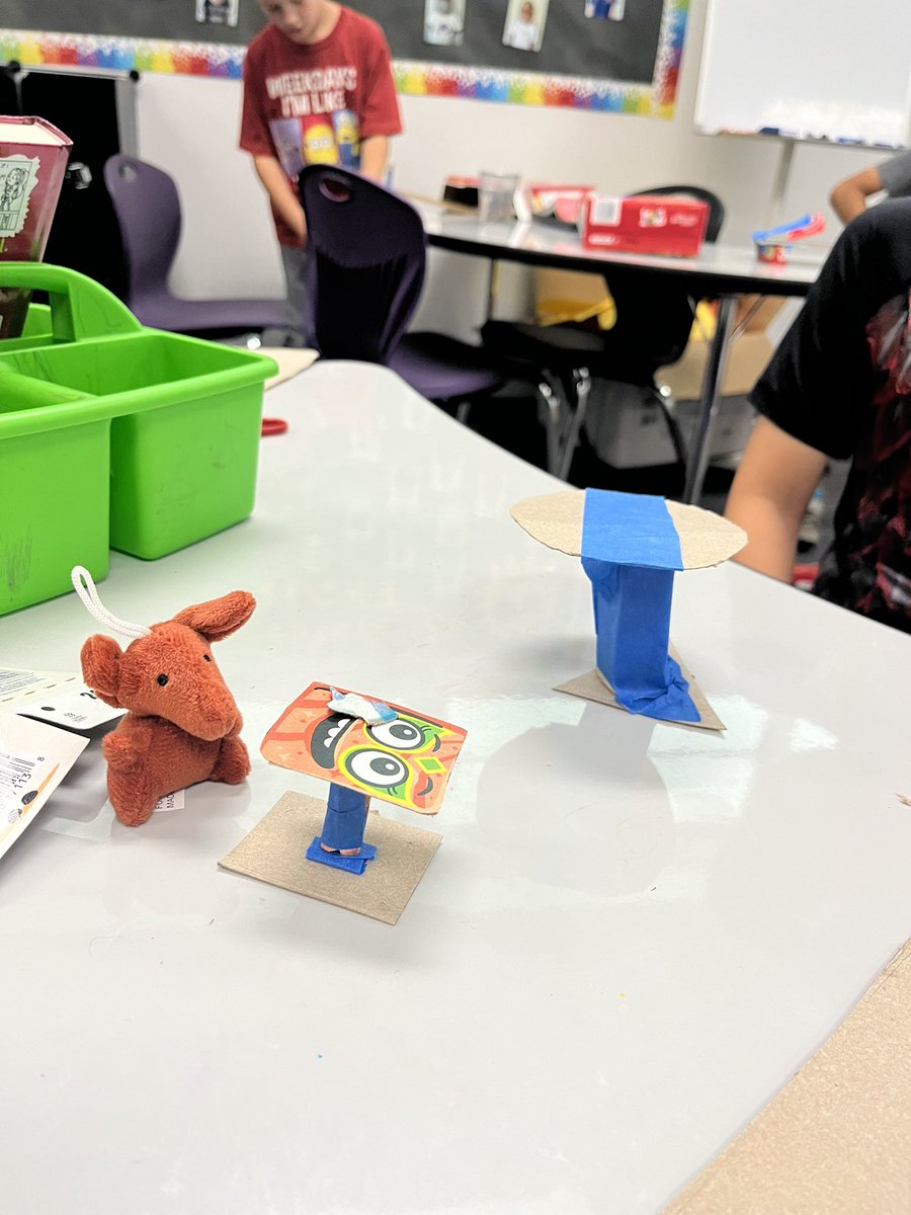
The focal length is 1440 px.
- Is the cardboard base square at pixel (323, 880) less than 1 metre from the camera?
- Yes.
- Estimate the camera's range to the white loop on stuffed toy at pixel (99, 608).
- 0.748 metres.
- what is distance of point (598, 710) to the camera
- 0.852 metres.
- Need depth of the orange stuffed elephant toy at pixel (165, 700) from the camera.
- 0.719 metres.
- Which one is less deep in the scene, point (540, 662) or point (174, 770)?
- Point (174, 770).
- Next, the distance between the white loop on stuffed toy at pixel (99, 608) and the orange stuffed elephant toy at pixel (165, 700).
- 0.068 metres.
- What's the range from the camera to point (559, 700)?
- 0.859 metres.
